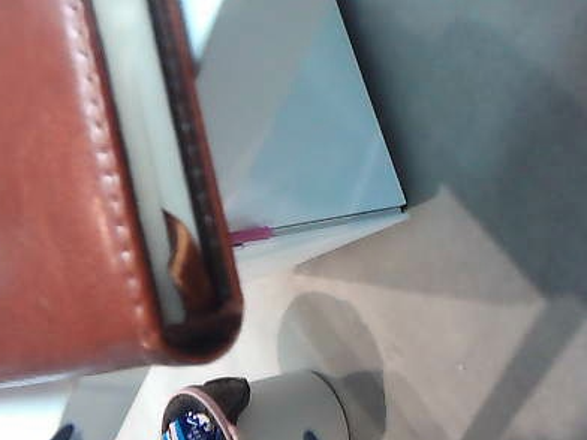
<question>Tell me which of pixel 390,355 and pixel 81,66 sits nearer to the lens.</question>
<answer>pixel 81,66</answer>
<question>From pixel 246,6, how far is pixel 81,66, in centimeters? Number only.</question>
<answer>3.0</answer>
<question>How far does pixel 384,294 lie from the point of view of this shot, in centimeters? Number only.</question>
<answer>115.3</answer>
